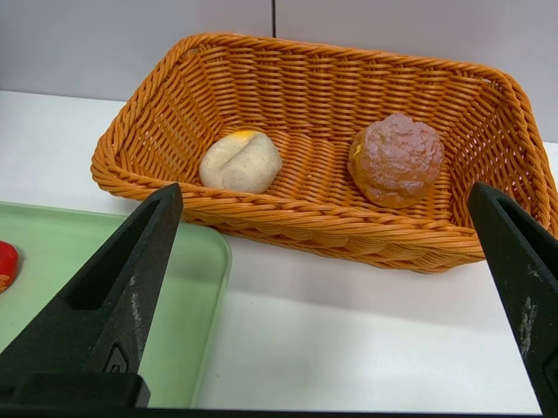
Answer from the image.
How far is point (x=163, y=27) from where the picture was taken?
360 millimeters
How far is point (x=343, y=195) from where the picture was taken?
328 millimeters
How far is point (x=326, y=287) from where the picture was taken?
293 millimeters
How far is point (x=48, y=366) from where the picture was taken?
65 millimeters
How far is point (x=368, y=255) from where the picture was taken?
285 millimeters
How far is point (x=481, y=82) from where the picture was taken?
312 millimeters
